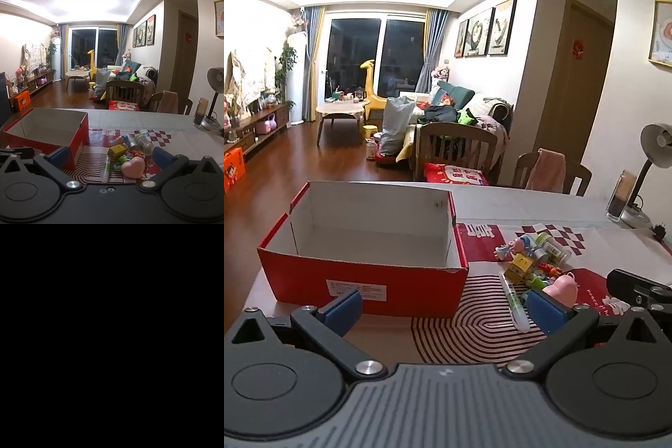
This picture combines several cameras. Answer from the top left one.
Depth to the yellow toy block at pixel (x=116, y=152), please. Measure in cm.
40.1
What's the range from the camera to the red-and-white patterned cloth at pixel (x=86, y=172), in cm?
36.2
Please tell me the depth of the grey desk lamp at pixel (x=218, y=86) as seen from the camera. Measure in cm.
49.6
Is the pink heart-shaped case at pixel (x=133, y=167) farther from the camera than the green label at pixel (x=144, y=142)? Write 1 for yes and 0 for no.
0
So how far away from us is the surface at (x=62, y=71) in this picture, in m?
4.569
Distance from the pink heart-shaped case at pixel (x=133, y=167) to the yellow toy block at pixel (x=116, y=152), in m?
0.082
